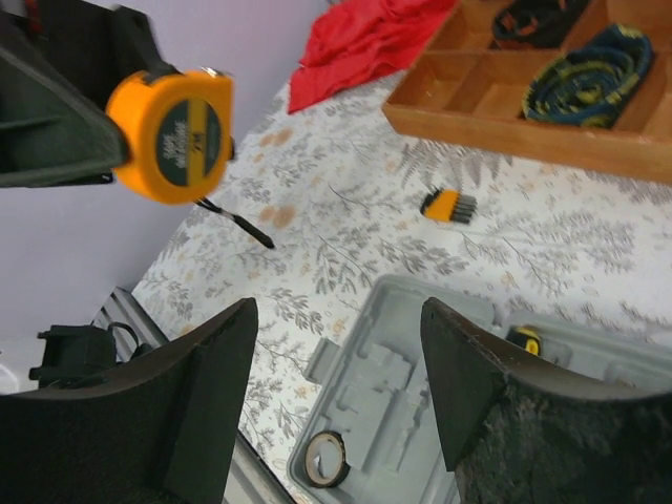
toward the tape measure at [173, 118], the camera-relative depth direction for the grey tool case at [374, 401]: closer
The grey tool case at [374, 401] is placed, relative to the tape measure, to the right in this shot.
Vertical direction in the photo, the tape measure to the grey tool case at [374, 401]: down.
